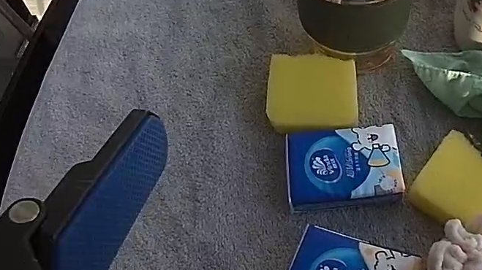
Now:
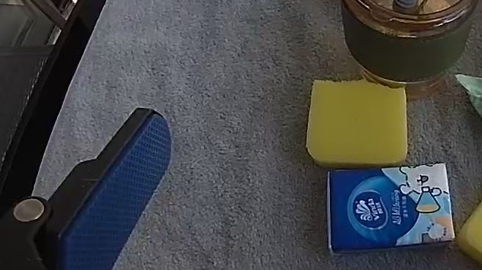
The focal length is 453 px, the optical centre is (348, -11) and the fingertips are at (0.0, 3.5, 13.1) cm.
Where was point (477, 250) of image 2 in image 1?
[428, 201]
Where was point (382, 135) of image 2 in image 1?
[335, 100]
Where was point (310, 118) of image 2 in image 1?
[268, 88]
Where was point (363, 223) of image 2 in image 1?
[319, 177]
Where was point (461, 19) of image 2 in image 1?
out of view
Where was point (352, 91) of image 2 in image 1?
[307, 63]
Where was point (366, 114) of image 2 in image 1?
[320, 82]
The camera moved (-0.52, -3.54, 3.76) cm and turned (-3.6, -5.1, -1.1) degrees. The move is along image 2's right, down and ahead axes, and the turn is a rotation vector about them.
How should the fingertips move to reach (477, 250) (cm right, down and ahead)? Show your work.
Match in image 1: (428, 201)
Lens distortion: too large to triangulate
Depth ≈ 22.6 cm
Right of the camera ≈ 7.6 cm
Down from the camera ≈ 15.4 cm
Offset = (right, down, depth) − fingertips = (7.6, 15.4, 22.6) − (0.0, 3.5, 13.1) = (7.6, 11.9, 9.5) cm
Between the fingers? no
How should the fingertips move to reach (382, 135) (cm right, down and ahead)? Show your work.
Match in image 1: (335, 100)
Lens distortion: small
With the camera's turn undone = (335, 100) rotated by (3.6, 5.1, 1.1) degrees = (373, 70)
Parallax in y = 70 − 135 = -65 px
Pixels from centre = 70 − (-11) = 81 px
Depth = (focal length × move down − pixels from centre × move ahead) ÷ parallax = (453 × (-3.54) − 81 × 3.76) ÷ (-65) = (-1603.62 − 304.56) ÷ (-65) = -1908.18 ÷ (-65) = 29.4 cm
Right of the camera ≈ 2.3 cm
Down from the camera ≈ 9.9 cm
Offset = (right, down, depth) − fingertips = (2.3, 9.9, 29.4) − (0.0, 3.5, 13.1) = (2.3, 6.4, 16.3) cm
Between the fingers? no
